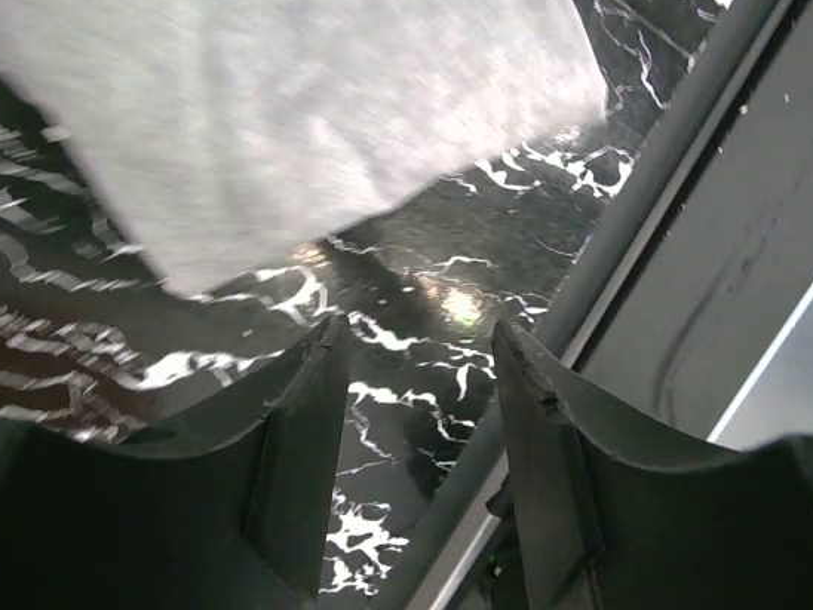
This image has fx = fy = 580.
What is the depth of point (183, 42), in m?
0.245
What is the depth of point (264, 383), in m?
0.097
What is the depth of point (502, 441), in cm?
36.4
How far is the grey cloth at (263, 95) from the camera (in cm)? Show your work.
True size ~ 26.7 cm
Endpoints: (25, 95), (604, 95)
Size in pixels = 604 - 25 = 579 px
Distance from the camera = focal length * true size / size in pixels = 580 * 26.7 / 579 = 26.7 cm
